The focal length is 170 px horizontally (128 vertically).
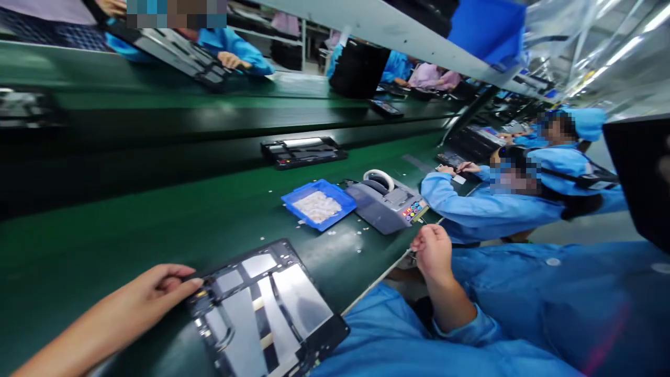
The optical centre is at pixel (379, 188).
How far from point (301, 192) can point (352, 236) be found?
7.70 inches

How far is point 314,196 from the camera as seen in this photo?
46.3 cm

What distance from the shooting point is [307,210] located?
428 millimetres

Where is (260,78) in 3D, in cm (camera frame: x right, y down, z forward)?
(-62.8, -77.1, 88.1)

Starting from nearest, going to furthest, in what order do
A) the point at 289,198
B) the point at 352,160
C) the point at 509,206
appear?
the point at 289,198
the point at 509,206
the point at 352,160

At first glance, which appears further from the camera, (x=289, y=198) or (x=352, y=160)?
(x=352, y=160)

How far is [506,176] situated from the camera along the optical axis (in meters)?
0.58

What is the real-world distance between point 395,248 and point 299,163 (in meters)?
0.43

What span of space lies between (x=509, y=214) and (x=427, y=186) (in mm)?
276

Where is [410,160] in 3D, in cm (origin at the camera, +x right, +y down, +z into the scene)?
(14.8, -17.1, 76.8)

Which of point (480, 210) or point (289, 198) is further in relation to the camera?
point (480, 210)

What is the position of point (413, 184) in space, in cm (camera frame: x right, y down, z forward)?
(14.1, -2.3, 67.5)

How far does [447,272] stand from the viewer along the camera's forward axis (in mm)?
309

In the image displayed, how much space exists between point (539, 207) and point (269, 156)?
2.920 feet

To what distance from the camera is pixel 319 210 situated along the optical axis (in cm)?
43.8

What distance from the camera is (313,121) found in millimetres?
1042

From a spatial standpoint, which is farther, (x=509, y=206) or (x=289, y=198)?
(x=509, y=206)

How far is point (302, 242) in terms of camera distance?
0.38 meters

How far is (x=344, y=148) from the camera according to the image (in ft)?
2.12

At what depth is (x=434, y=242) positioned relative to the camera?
0.33 metres

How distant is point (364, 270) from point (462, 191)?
0.64 metres

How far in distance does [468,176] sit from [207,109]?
4.052 feet

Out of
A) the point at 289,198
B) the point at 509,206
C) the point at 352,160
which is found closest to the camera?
the point at 289,198
